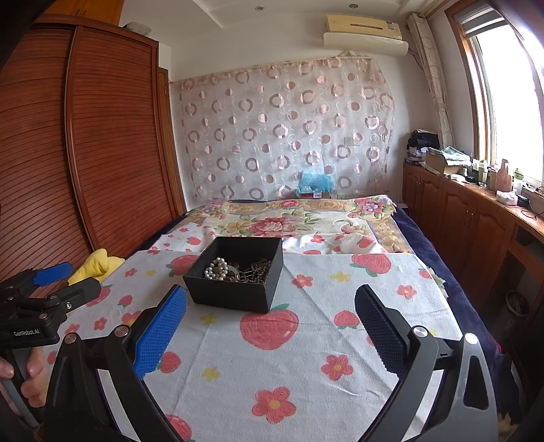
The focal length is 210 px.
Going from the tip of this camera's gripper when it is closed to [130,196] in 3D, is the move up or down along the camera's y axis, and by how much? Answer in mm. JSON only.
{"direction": "up", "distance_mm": 223}

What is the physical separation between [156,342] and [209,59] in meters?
2.566

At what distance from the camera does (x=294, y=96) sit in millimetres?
1749

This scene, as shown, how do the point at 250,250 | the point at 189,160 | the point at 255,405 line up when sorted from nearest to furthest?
the point at 255,405, the point at 250,250, the point at 189,160

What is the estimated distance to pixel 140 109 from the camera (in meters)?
0.950

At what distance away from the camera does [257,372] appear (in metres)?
0.197

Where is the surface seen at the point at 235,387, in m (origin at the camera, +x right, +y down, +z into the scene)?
(-0.039, 0.174, 0.179)

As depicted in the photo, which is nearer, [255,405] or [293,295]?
[255,405]

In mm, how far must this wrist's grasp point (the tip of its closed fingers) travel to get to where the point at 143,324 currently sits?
81

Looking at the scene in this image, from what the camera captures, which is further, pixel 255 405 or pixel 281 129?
pixel 281 129

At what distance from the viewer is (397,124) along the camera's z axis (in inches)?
65.10

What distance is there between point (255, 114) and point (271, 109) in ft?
0.560

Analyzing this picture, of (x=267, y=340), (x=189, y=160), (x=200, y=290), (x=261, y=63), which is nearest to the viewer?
(x=267, y=340)

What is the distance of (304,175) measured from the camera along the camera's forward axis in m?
2.098

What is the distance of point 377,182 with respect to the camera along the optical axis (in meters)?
1.941

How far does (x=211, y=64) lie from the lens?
5.535 ft

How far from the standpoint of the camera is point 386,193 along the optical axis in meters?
1.971

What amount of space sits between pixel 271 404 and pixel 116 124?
127.6cm

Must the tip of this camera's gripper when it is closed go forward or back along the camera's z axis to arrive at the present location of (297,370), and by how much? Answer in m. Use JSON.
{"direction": "forward", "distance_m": 0.066}

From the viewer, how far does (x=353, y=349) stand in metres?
0.208

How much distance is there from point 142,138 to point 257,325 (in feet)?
4.203

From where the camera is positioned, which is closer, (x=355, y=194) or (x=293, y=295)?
(x=293, y=295)

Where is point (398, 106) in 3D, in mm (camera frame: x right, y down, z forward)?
(1307, -1254, 1571)

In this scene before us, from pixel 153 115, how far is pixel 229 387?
1.490 meters

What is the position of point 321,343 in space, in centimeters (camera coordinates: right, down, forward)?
(6.2, 14.0, 22.4)

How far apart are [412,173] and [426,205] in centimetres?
39.2

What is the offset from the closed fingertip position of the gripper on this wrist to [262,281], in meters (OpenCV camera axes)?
(-0.014, 0.044, 0.190)
